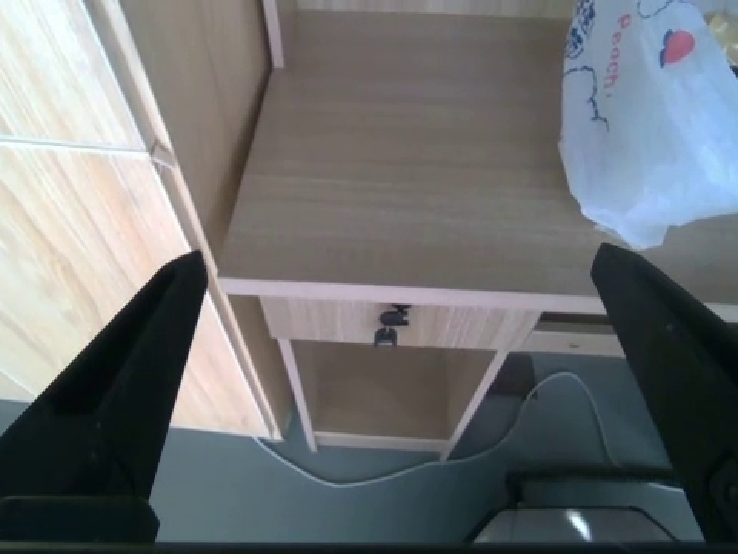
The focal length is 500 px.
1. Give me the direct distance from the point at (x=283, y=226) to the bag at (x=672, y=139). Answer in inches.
About 13.3 inches
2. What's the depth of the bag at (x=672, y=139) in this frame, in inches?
About 16.1 inches
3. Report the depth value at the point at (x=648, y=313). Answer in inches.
About 4.3 inches
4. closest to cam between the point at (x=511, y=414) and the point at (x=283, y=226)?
The point at (x=283, y=226)
